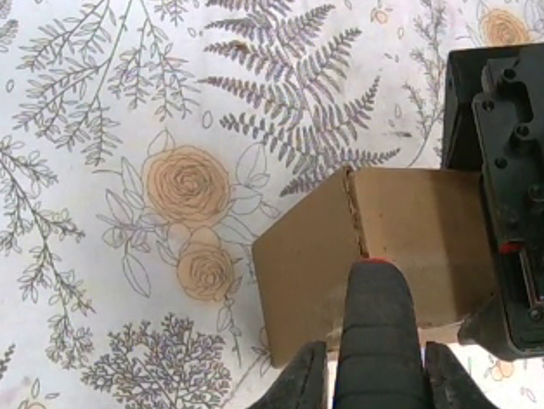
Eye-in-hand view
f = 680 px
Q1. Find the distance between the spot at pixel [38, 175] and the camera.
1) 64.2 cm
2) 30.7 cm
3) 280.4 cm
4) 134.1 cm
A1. 2) 30.7 cm

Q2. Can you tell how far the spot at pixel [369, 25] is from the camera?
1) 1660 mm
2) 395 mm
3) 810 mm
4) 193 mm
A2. 2) 395 mm

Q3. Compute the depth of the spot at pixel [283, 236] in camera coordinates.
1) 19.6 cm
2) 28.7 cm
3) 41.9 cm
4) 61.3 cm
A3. 2) 28.7 cm

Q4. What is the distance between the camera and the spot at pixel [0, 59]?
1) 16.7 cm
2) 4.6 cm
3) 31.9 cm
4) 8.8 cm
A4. 3) 31.9 cm

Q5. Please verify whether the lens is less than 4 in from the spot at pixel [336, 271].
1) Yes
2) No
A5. 2) No

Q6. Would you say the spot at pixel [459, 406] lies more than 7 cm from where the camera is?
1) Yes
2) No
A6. 1) Yes

